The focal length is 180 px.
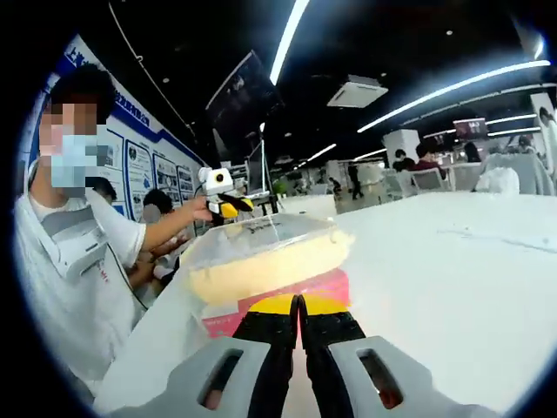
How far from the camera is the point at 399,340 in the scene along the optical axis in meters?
0.112
